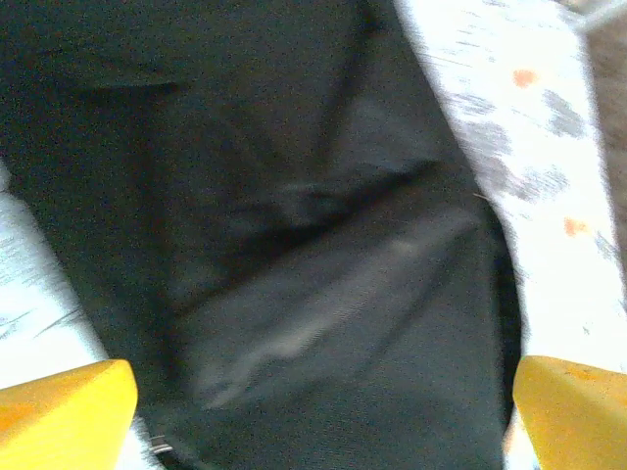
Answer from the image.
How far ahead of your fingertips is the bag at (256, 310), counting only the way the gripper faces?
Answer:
7.9 centimeters
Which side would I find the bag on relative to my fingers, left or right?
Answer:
left
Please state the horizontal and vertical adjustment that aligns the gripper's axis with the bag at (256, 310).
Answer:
3.1 centimeters to the left / 4.0 centimeters down
